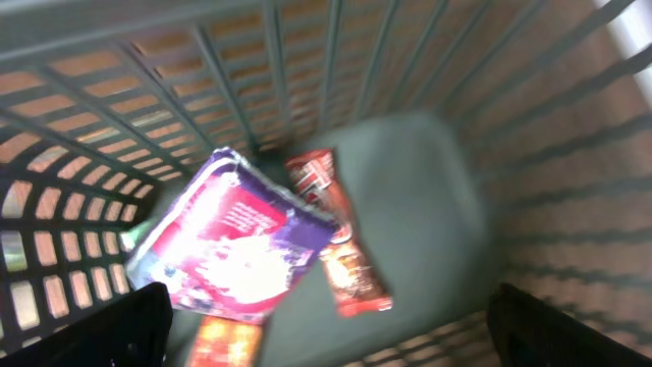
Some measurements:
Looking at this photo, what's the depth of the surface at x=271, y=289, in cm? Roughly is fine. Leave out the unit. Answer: 29
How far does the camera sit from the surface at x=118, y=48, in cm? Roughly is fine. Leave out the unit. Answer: 15
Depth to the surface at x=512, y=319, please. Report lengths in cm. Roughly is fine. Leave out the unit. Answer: 8
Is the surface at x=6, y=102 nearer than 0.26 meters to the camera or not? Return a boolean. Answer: True
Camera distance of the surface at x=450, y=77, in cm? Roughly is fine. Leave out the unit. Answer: 32
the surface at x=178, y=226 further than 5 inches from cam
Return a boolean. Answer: True
